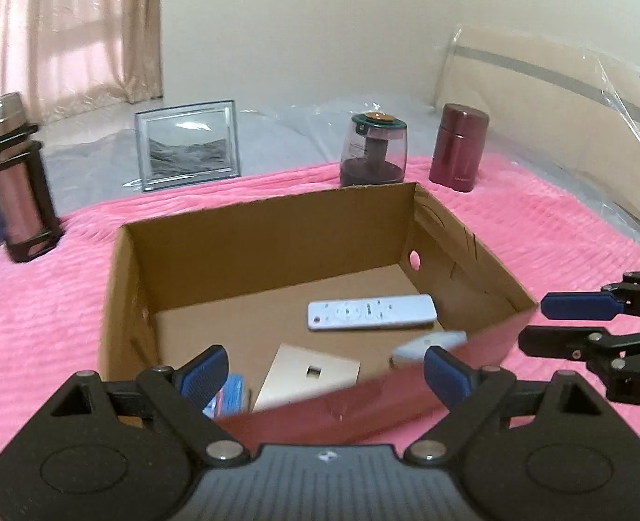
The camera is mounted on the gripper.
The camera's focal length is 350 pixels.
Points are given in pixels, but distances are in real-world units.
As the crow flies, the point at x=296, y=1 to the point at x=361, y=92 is 47.6 cm.
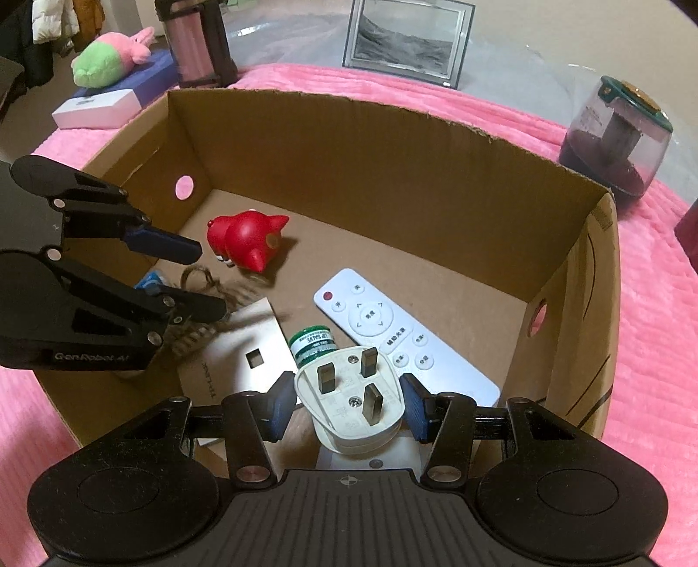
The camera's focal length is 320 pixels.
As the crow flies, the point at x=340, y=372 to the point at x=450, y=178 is 12.6 cm.
